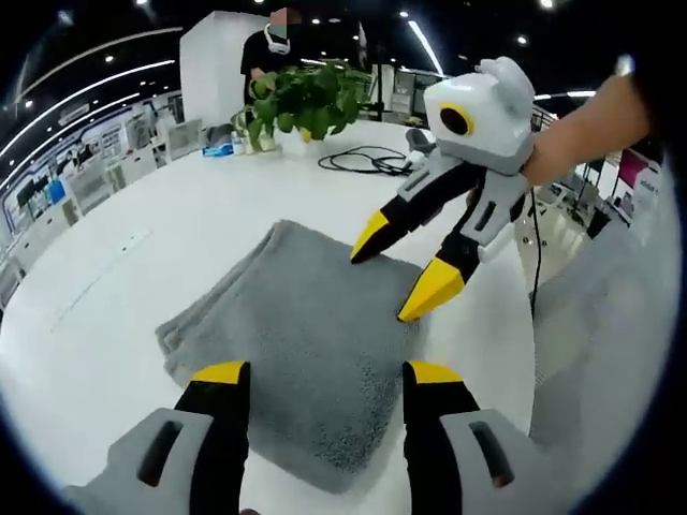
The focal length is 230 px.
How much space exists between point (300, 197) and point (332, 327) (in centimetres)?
29.1

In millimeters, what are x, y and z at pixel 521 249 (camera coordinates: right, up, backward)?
(1846, 127, -1715)

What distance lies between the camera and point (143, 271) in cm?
24.1

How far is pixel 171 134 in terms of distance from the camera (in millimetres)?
1675

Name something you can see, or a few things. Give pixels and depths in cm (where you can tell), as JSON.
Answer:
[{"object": "white table", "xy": [129, 258]}, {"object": "black cable", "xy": [370, 161]}, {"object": "grey towel", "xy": [295, 322], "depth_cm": 16.5}, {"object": "potted plant", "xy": [307, 98], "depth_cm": 46.5}, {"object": "person", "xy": [273, 43]}]

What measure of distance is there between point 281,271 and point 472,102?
0.210 metres

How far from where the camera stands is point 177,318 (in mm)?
160

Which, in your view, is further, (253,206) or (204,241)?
(253,206)

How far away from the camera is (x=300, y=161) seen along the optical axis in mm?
572

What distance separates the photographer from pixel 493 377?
0.492 feet

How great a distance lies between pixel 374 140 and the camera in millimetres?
832

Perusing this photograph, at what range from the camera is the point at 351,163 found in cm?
55.3

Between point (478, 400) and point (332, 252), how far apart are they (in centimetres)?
19.6

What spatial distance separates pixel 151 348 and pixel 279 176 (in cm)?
43.0

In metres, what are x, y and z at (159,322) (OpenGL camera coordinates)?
(-0.191, -0.065, -0.185)

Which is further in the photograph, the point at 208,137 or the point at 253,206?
the point at 208,137

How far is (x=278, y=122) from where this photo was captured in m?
0.489

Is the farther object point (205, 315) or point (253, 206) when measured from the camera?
point (253, 206)
